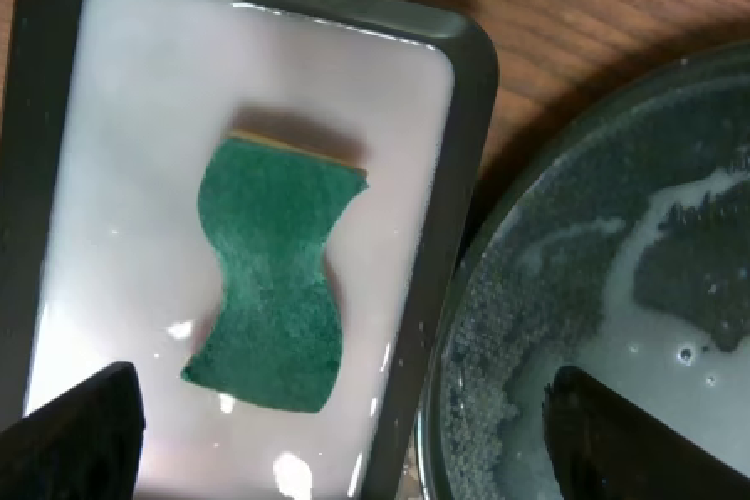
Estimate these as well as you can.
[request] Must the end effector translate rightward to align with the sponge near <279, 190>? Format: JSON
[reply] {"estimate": false}
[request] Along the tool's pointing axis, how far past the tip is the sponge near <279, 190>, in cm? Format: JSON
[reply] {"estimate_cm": 13.6}
